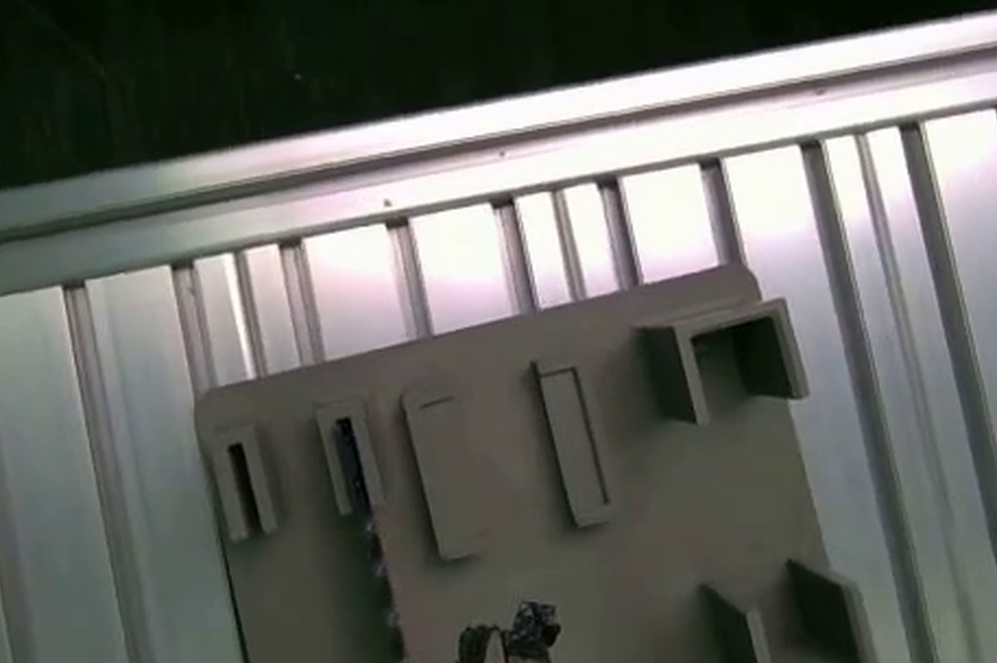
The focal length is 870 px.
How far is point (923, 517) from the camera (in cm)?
31.6
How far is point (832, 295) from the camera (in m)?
0.32
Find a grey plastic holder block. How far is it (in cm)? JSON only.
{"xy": [533, 465], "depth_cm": 30.4}
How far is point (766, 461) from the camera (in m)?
0.31
